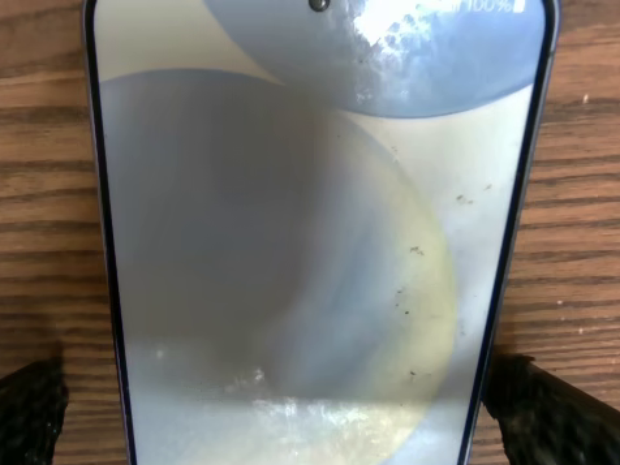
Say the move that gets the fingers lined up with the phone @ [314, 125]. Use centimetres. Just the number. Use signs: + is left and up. -0.9, 5.7
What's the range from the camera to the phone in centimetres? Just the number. 7.3
